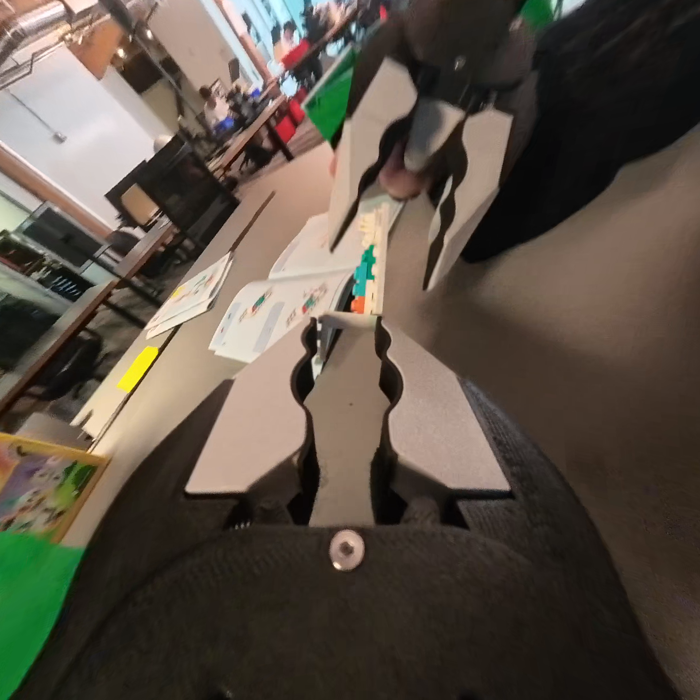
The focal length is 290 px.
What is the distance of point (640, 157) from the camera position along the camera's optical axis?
19.5cm

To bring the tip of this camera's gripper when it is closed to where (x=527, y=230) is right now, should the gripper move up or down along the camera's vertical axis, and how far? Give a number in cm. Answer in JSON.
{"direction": "up", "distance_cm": 6.8}

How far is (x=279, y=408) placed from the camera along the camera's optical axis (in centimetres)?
8.3

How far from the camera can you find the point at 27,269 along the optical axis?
4445 mm

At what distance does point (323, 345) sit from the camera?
0.665ft

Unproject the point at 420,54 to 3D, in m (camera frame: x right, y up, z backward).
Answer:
(0.036, 0.152, -0.151)

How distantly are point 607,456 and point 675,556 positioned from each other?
3.4 centimetres

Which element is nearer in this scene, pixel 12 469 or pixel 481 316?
pixel 481 316

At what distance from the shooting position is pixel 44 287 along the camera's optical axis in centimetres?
456.0

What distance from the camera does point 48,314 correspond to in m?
4.663

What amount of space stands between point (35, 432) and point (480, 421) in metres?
0.642

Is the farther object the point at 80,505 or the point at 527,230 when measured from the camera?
the point at 80,505

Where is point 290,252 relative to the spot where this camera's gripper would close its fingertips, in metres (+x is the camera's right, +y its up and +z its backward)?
(-0.082, 0.118, -0.250)

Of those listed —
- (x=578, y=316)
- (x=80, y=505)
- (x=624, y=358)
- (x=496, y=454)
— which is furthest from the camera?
(x=80, y=505)

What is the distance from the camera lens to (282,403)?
8.5 cm

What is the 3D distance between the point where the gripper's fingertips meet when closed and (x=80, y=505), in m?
0.399

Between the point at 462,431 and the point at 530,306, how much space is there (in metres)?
0.137

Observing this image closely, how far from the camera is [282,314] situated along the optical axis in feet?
0.945

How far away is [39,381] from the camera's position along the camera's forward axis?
7.257 feet

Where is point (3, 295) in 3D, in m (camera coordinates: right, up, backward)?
(-5.023, 0.790, -4.257)

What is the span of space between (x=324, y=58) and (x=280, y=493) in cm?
481.0

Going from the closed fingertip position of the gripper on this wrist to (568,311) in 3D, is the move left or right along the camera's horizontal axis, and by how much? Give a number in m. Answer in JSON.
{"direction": "right", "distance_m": 0.122}

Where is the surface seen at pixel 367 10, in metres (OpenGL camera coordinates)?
(0.211, 4.141, -3.577)

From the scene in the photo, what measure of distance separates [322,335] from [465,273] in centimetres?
12.4

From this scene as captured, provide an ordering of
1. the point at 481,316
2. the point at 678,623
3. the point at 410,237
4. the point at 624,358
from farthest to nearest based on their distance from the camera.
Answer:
the point at 410,237
the point at 481,316
the point at 624,358
the point at 678,623

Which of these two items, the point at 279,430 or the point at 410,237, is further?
the point at 410,237

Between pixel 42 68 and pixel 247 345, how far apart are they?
8.011 meters
